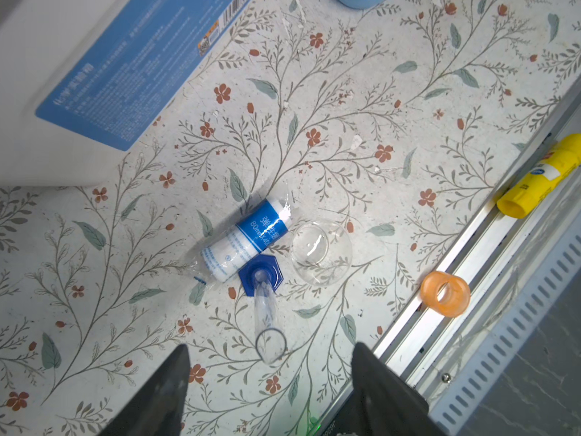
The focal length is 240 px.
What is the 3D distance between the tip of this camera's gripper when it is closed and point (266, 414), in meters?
0.204

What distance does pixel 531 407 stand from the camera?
29.2cm

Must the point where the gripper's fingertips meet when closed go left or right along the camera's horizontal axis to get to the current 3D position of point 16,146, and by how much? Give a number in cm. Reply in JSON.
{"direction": "left", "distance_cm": 12.5}

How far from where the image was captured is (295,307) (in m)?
0.248

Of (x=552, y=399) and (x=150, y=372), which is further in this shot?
(x=552, y=399)

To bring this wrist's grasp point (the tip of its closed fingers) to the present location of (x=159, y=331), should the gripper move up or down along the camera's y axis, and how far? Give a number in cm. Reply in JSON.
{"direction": "down", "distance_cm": 5.2}

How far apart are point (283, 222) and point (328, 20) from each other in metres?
0.192

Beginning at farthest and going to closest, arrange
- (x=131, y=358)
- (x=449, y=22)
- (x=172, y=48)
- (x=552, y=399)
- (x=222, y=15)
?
(x=552, y=399) > (x=449, y=22) > (x=131, y=358) > (x=222, y=15) > (x=172, y=48)

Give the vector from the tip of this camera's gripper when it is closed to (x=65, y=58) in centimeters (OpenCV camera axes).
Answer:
(-9.1, -11.7, 0.6)

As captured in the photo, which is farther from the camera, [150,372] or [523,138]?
[523,138]

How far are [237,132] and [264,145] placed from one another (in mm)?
28

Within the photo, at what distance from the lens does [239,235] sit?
208 mm

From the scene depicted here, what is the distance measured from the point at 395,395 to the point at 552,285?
33.9cm

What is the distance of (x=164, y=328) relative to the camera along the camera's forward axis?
22.7cm

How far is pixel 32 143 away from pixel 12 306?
0.190 m

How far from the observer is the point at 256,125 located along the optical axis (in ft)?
0.776

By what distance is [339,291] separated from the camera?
255 mm

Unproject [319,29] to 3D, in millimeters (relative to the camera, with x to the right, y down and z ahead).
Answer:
(27, -172, 243)

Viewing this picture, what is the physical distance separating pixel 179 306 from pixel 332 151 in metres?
0.207

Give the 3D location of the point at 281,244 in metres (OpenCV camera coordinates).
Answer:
(-0.010, 0.025, 0.244)

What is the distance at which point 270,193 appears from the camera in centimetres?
24.1

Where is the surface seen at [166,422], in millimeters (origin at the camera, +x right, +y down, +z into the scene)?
(-40, 61, 75)

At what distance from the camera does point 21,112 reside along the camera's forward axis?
9.9cm

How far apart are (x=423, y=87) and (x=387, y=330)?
0.776 ft

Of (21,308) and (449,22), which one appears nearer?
(21,308)

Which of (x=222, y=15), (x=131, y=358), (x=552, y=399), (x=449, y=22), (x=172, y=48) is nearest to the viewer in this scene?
(x=172, y=48)

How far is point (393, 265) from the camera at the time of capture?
26.4cm
